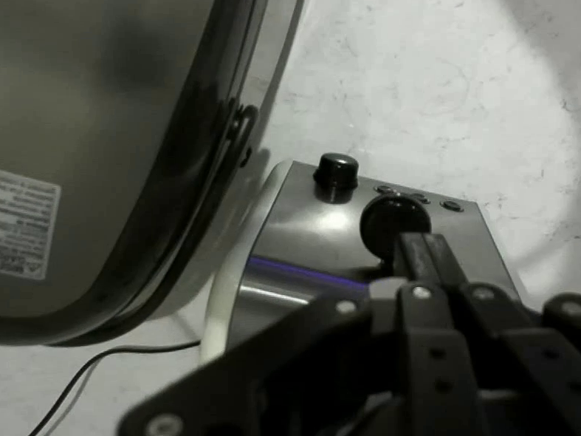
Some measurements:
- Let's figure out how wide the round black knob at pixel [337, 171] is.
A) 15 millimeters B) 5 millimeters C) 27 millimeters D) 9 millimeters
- C
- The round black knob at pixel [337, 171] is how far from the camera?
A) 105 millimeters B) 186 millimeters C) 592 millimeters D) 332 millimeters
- D
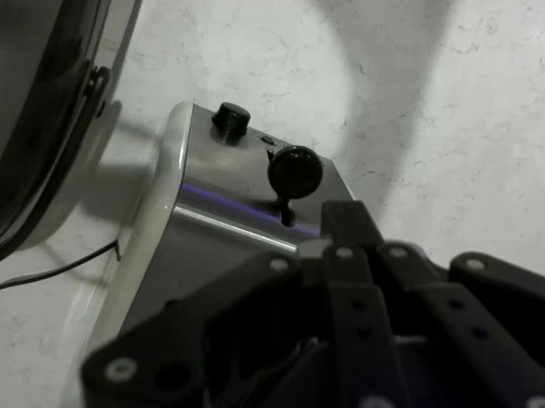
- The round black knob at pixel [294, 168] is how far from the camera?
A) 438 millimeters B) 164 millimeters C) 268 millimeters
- C
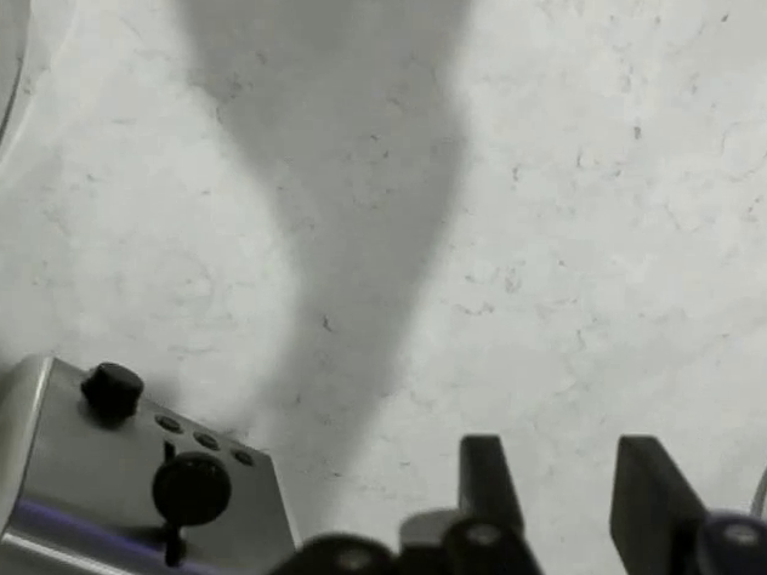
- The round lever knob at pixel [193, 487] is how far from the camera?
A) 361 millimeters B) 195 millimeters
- A
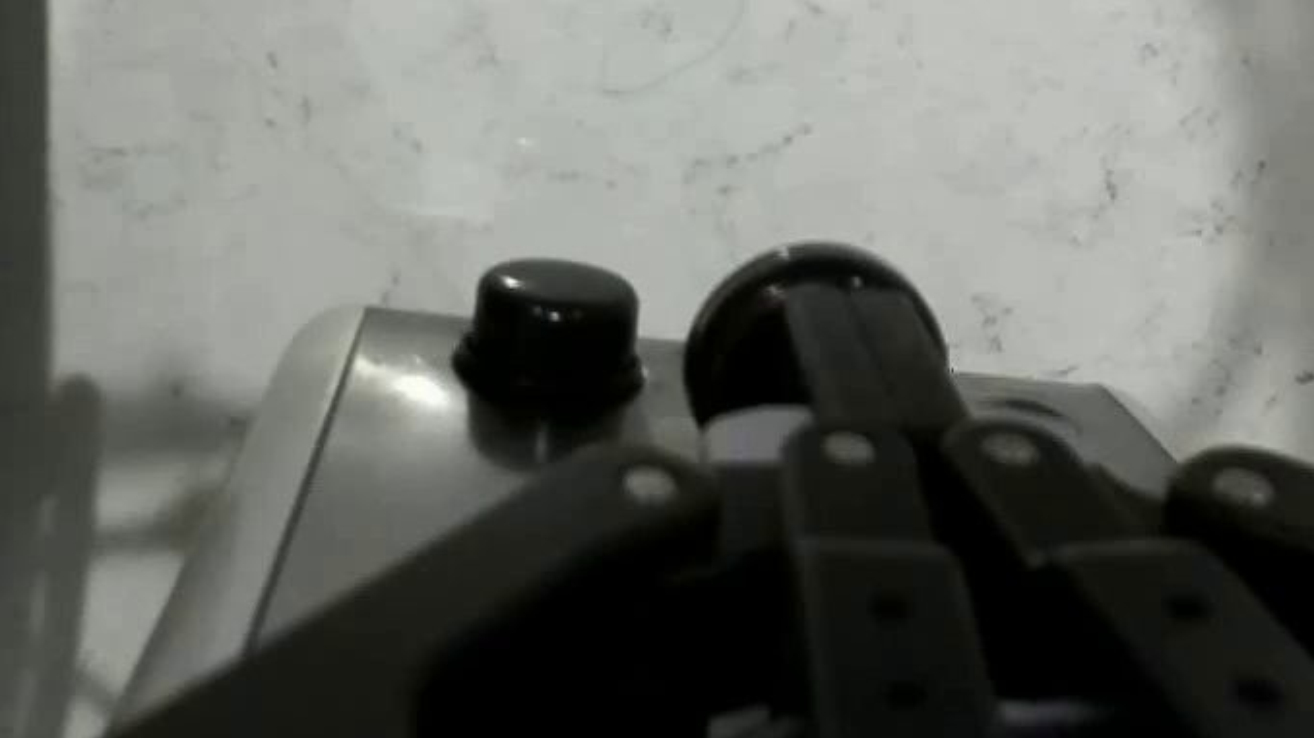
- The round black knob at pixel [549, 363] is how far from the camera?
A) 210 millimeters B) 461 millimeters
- A
